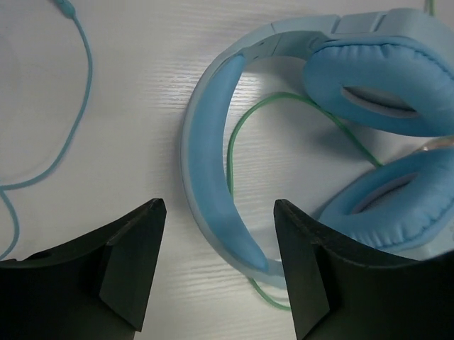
Operator check: the big padded ear cup at (398,66) left or right of TCP?
To grasp the big padded ear cup at (398,66), the jaws have to slide right.
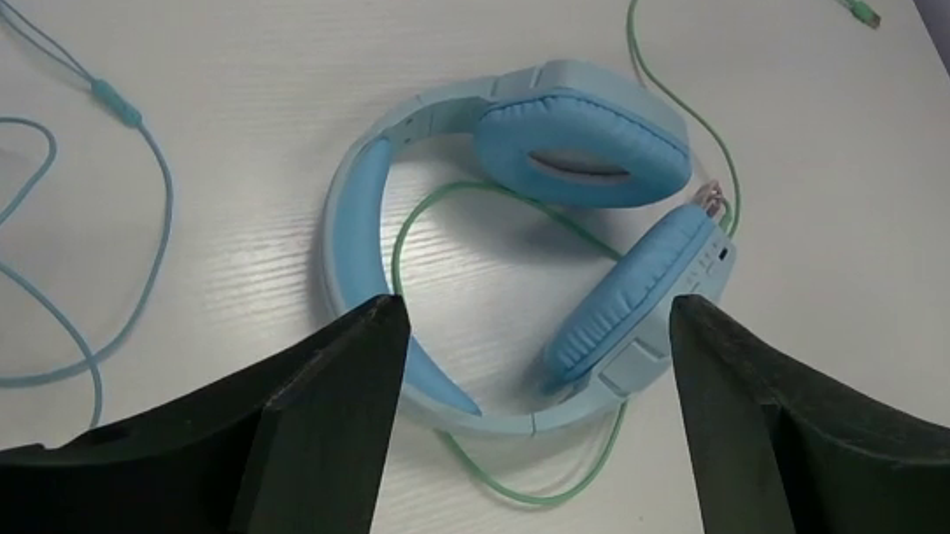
Operator check: the big padded ear cup at (649,270) left or right of TCP?
To grasp the big padded ear cup at (649,270), the jaws have to slide right.
